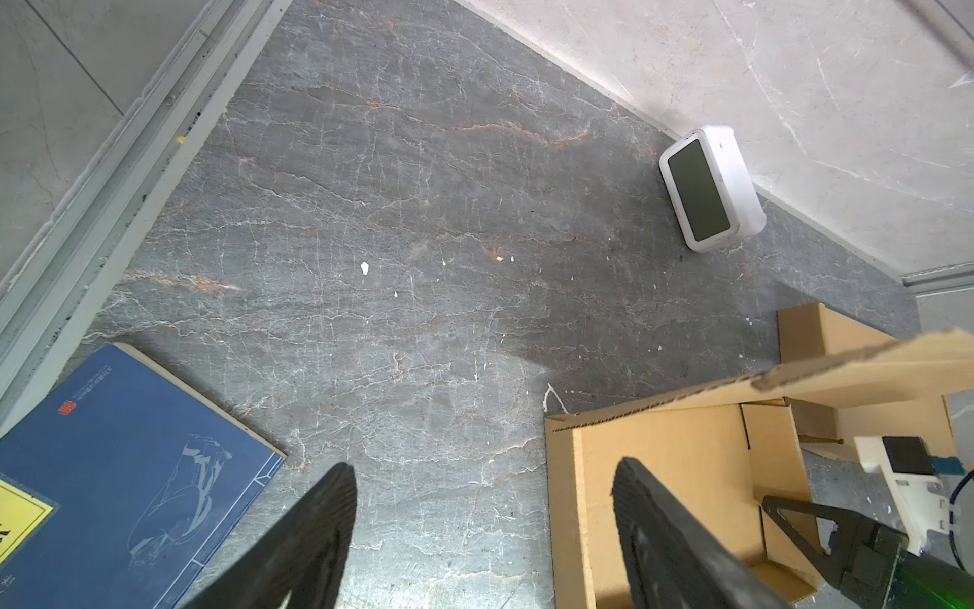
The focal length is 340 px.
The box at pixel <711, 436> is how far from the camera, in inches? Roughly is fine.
15
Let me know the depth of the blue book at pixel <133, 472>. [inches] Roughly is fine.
8
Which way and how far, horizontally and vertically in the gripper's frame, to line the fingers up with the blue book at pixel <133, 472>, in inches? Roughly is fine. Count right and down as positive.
[-8, 4]
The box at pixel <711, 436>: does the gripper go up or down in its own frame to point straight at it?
down
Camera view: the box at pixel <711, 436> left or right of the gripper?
right
